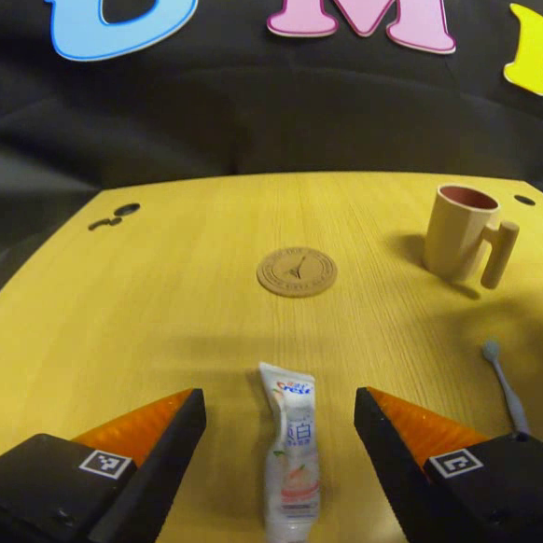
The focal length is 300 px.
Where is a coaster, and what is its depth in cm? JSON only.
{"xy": [295, 272], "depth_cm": 34.0}
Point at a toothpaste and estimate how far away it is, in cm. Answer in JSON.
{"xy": [291, 462], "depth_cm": 14.7}
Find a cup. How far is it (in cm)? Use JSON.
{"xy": [465, 230], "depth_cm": 28.4}
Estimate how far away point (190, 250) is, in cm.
38.8
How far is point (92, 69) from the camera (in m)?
0.351
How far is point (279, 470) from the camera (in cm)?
14.4
